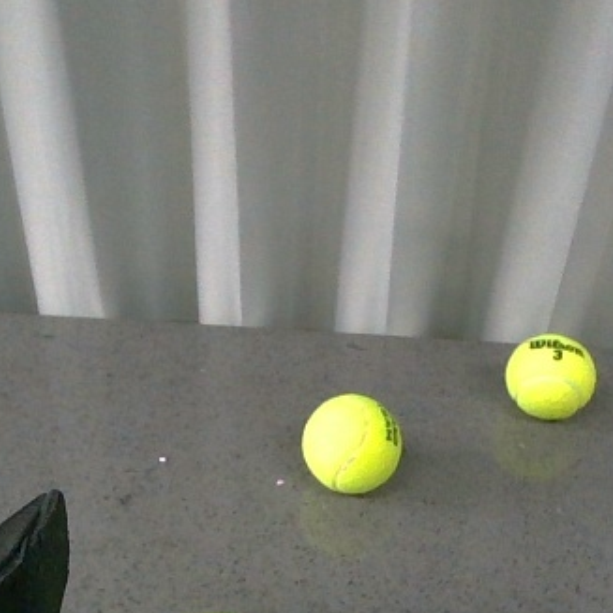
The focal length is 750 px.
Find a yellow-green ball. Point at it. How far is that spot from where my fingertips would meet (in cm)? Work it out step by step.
Where the fingertips would meet: at (364, 524), depth ≈ 10.2 cm
Yellow-green ball: at (552, 366), depth ≈ 57.4 cm
Forward = object depth − fingertip depth = 57.4 − 10.2 = 47.2 cm
Right of the fingertips ≈ 18.5 cm
Down from the fingertips ≈ -2.2 cm
Straight-line distance = √(forward² + right² + down²) = √(47.2² + 18.5² + (-2.2)²) = 50.7 cm
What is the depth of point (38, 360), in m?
0.638
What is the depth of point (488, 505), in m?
0.512
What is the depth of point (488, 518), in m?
0.499
